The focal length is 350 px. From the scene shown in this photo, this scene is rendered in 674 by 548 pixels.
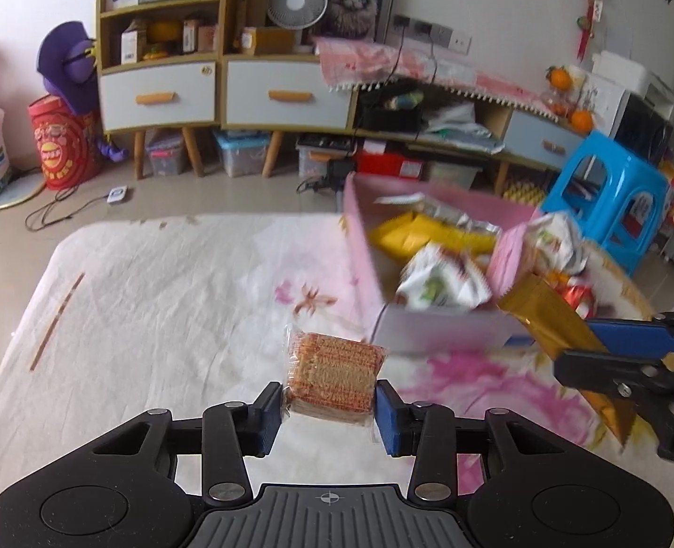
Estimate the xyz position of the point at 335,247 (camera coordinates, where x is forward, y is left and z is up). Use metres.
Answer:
(0.342, 0.002, 0.026)

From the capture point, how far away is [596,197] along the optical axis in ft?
3.961

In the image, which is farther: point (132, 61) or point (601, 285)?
point (132, 61)

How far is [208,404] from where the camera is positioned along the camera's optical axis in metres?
0.203

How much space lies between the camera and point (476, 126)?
1076 mm

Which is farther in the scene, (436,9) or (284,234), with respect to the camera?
(436,9)

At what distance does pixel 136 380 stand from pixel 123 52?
1037mm

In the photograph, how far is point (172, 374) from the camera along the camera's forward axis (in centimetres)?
21.3

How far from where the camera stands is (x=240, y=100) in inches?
35.76

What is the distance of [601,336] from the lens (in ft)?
0.462

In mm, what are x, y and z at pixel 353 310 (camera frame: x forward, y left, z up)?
(281, -14, -29)

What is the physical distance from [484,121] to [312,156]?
2.137ft

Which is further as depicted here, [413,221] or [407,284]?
[413,221]

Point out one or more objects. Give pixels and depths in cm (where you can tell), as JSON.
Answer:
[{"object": "pink box", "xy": [362, 256]}, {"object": "thin wooden stick", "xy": [55, 322], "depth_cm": 22.3}, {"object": "white floral cloth", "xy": [181, 298], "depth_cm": 26.4}, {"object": "blue plastic stool", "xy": [614, 195], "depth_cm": 83.2}, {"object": "gold bar", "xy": [562, 327], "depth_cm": 14.0}]

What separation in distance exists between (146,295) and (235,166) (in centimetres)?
92.1

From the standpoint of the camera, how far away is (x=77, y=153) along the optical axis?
938mm

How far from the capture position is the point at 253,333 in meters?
0.250

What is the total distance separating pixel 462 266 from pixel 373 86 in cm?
89.1
